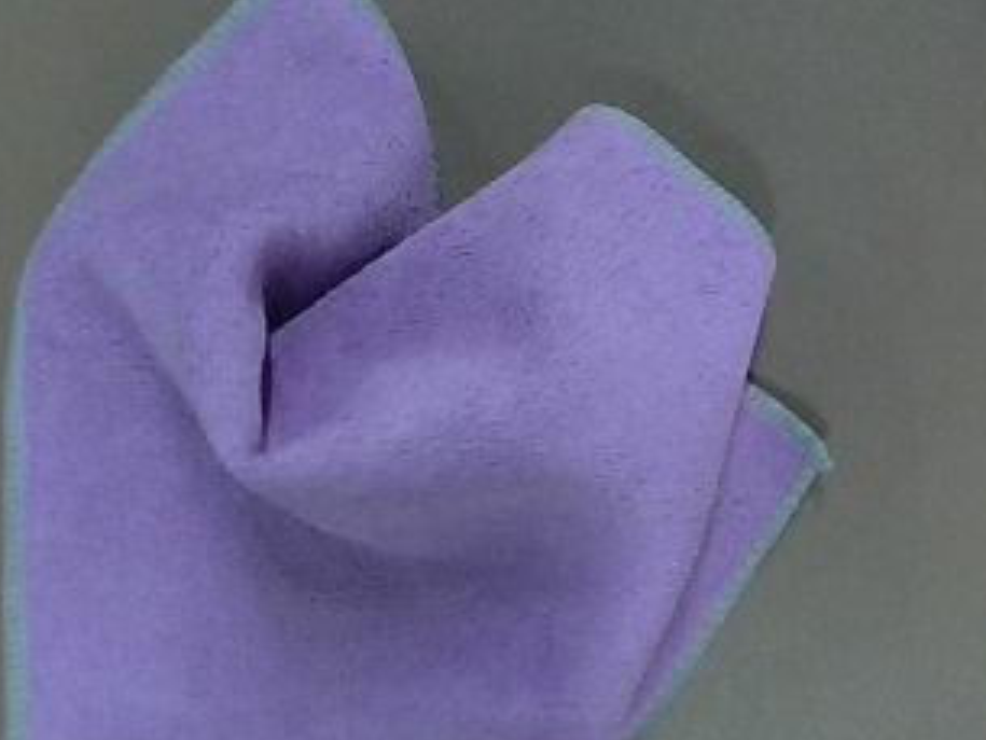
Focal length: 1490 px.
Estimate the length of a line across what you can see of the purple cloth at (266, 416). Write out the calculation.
Actual size ≈ 18.3 cm
Opposite edges: (31, 258), (670, 688)
Size in pixels = √((670 − 31)² + (688 − 258)²) = 770 px
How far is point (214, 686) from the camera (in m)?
0.367
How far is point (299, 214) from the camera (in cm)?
32.3
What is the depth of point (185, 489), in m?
0.363
